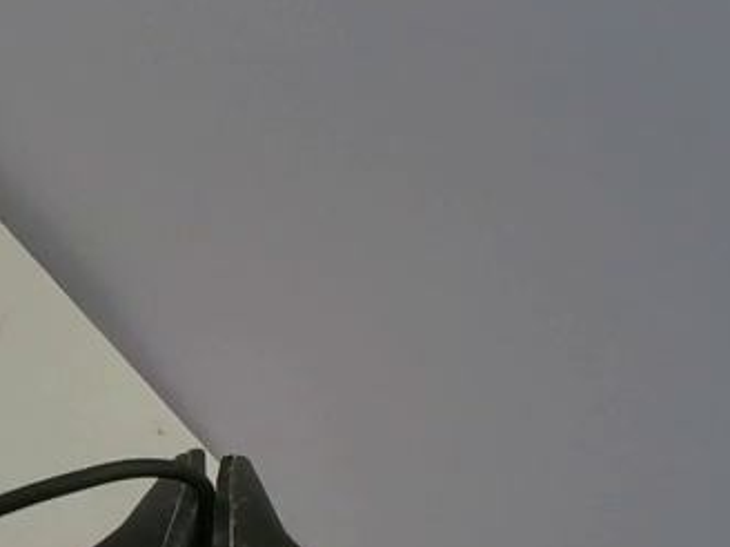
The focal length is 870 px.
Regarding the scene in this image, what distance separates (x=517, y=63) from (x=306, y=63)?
0.111 m

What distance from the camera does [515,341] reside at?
1.687 feet

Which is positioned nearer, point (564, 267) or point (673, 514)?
point (564, 267)

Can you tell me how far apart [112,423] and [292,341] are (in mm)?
138

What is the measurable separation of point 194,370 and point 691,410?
1.044 ft

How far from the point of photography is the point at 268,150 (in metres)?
0.514

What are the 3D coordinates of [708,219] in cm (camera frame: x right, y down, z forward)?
(16.4, -2.5, 45.1)

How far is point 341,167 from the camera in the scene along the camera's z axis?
50.3 centimetres

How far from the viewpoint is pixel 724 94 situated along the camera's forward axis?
0.425m

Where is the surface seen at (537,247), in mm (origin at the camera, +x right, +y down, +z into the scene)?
(90, -12, 486)

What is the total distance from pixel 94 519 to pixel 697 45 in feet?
1.382

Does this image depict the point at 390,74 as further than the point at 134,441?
No

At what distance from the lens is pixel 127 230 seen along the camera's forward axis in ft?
1.883

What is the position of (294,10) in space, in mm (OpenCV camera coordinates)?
(-38, -136, 472)

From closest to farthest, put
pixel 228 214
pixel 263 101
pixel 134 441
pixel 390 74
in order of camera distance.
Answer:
pixel 390 74 < pixel 263 101 < pixel 228 214 < pixel 134 441

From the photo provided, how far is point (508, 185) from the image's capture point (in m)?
0.477

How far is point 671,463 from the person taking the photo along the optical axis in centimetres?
51.6

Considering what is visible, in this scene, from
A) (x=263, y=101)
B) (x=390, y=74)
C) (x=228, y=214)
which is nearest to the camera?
(x=390, y=74)

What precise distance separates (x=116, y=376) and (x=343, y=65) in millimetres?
273

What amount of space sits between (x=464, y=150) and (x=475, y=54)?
0.160 feet

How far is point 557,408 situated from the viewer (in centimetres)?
52.5

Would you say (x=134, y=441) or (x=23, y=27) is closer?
(x=23, y=27)

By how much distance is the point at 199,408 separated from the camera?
622 millimetres
